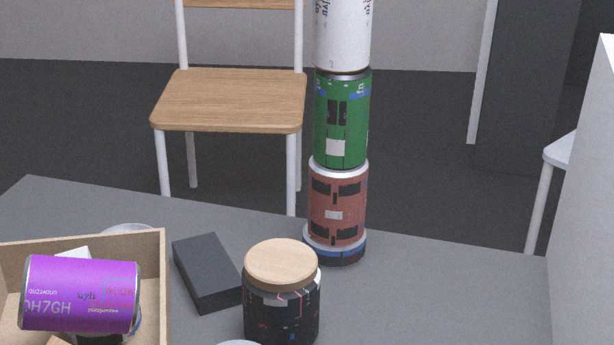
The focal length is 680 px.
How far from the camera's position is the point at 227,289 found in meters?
0.798

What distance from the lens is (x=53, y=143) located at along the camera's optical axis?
2.748 m

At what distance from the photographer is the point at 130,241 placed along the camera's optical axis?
0.820 m

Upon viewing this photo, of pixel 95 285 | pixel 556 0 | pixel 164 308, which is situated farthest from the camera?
pixel 556 0

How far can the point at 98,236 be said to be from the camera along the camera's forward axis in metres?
0.808

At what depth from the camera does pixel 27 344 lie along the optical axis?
0.753m

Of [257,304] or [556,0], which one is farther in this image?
[556,0]

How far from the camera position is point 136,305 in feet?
2.202

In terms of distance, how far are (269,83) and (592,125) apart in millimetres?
1502

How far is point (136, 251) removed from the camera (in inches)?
32.64

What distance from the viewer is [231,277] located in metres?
0.815

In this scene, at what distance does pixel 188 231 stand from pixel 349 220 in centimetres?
24.4

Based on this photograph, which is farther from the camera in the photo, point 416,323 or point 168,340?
point 416,323

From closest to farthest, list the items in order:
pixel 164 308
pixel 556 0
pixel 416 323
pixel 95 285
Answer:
1. pixel 95 285
2. pixel 164 308
3. pixel 416 323
4. pixel 556 0

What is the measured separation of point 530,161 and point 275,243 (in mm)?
1999

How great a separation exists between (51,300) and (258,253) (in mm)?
213

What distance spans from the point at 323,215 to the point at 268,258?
0.438ft

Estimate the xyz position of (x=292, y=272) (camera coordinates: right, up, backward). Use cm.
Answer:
(-1.5, -10.4, -70.7)

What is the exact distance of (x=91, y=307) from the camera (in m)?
0.656

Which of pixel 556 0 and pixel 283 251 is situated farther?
pixel 556 0

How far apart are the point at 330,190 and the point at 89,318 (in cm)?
31.1

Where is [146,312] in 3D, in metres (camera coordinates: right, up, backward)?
(-0.190, -0.166, -0.801)

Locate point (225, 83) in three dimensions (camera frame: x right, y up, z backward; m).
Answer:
(-0.260, 0.284, -2.149)
